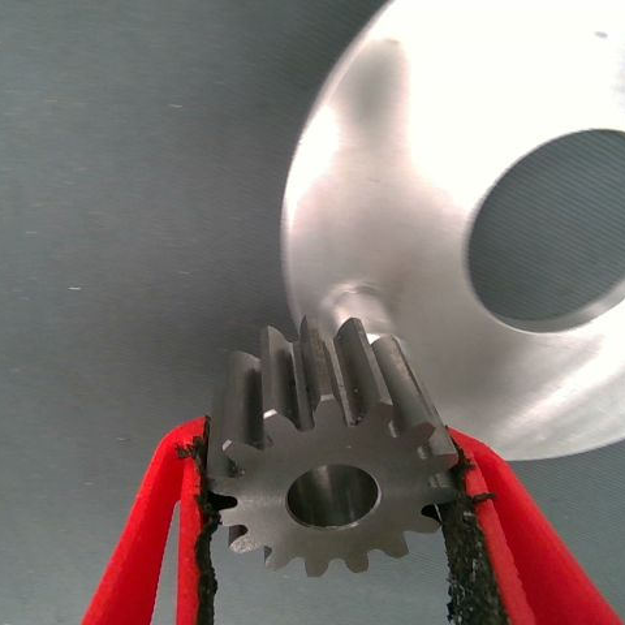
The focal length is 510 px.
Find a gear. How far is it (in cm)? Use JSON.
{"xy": [333, 452], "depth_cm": 7.6}
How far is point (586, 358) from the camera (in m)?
0.136
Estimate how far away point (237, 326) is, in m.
0.134
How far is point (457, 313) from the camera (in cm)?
12.6
